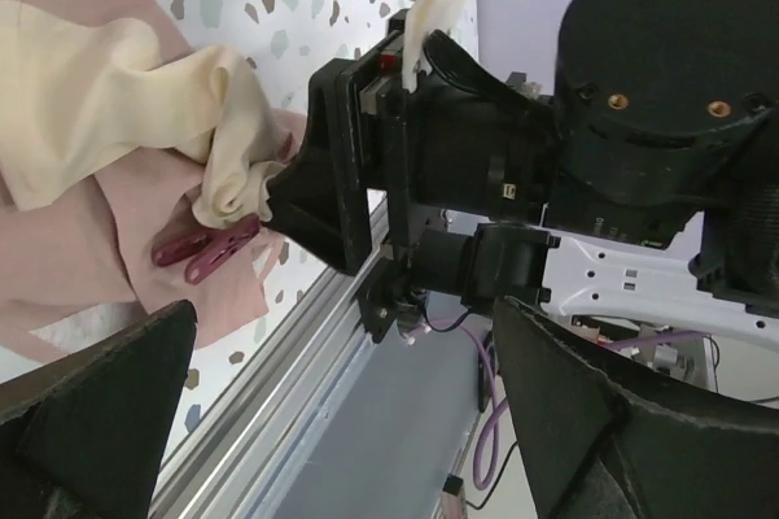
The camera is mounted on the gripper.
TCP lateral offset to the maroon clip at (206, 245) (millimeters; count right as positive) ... -75
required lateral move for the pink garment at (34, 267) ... left
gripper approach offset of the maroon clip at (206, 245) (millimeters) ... 81
